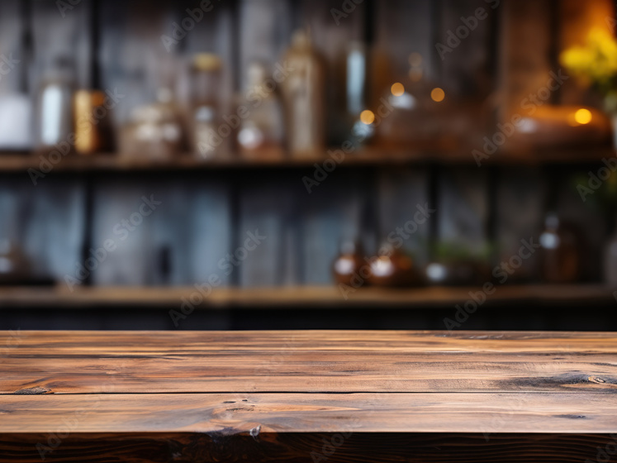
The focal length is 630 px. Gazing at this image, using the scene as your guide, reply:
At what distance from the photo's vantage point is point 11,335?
0.79m

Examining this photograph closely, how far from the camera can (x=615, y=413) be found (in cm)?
50

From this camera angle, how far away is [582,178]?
6.21 feet

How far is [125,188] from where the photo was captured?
77.3 inches

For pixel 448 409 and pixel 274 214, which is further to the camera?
pixel 274 214

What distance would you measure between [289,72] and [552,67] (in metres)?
0.80

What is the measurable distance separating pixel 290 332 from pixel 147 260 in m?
1.22

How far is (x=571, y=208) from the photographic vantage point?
1.95m

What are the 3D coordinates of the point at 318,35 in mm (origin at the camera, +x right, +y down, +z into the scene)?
(30, -592, 1902)

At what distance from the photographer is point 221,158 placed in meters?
1.77

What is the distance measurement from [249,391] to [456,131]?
1.38 m

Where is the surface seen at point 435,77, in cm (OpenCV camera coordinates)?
(38, -47, 191)

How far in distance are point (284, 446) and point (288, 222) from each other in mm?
1534

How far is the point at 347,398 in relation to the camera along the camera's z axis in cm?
53

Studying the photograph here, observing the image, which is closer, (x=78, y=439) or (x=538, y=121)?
(x=78, y=439)

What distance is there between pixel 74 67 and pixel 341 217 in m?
0.94

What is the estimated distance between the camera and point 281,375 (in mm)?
610

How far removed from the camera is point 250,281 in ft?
6.47

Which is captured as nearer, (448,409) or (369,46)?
(448,409)

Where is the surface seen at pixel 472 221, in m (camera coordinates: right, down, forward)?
(0.51, -0.03, 1.95)

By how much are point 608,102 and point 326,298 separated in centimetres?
98
